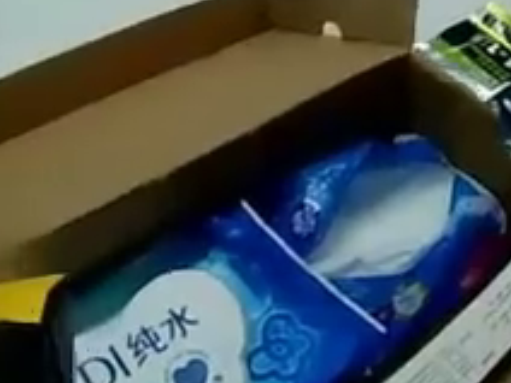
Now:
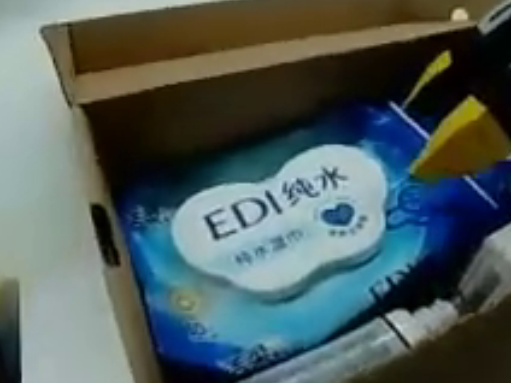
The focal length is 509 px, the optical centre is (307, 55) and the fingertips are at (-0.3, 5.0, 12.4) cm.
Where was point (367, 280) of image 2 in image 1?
out of view
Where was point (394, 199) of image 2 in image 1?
[258, 337]
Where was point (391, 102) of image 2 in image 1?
[243, 202]
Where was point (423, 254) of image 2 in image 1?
out of view
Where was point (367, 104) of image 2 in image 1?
[212, 214]
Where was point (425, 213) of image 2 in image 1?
[292, 360]
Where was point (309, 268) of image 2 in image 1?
out of view
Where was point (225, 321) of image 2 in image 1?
out of view
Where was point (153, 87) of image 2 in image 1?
out of view
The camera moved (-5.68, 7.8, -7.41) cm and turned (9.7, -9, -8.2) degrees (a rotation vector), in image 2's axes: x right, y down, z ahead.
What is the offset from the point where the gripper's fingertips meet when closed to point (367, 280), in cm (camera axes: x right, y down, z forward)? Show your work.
Match in image 1: out of view, so can't triangulate
Depth ≈ 20.6 cm
Right of the camera ≈ 2.6 cm
Down from the camera ≈ 9.8 cm
Offset = (right, down, depth) - fingertips = (2.6, 9.8, 20.6) - (-0.3, 5.0, 12.4) = (2.9, 4.8, 8.2) cm
Is that point where the fingertips would close? no
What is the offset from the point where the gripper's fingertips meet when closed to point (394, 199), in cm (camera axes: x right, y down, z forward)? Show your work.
Match in image 1: (258, 337)
Lens distortion: too large to triangulate
Depth ≈ 24.1 cm
Right of the camera ≈ 4.3 cm
Down from the camera ≈ 7.1 cm
Offset = (right, down, depth) - fingertips = (4.3, 7.1, 24.1) - (-0.3, 5.0, 12.4) = (4.6, 2.1, 11.7) cm
Is that point where the fingertips would close? no
